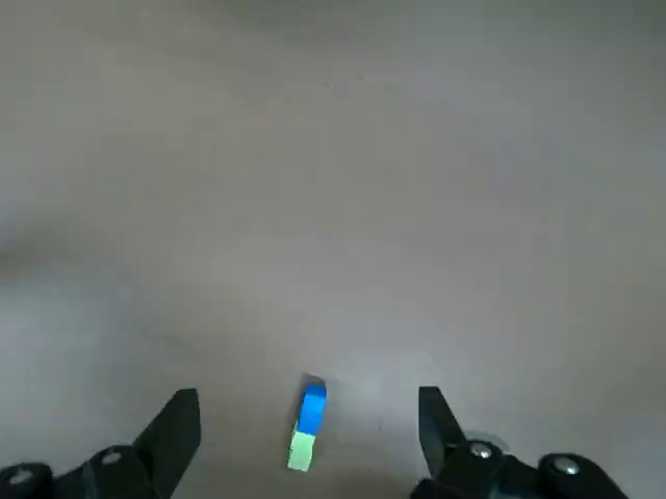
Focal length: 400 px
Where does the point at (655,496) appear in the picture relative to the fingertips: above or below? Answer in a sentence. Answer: The point at (655,496) appears below the fingertips in the picture.
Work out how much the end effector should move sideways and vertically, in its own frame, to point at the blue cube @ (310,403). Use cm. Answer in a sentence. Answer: The in-plane displacement from the gripper axis to the blue cube @ (310,403) amounts to 1.4 cm left and 10.8 cm down.
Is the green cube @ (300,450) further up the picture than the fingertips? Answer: No.
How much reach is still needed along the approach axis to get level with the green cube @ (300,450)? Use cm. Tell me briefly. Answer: About 20.6 cm, forward only.
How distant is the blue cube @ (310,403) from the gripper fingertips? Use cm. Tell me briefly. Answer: Roughly 22.6 cm.
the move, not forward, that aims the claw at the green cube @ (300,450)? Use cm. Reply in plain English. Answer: 2.5 cm left and 15.9 cm down in the gripper's own frame.
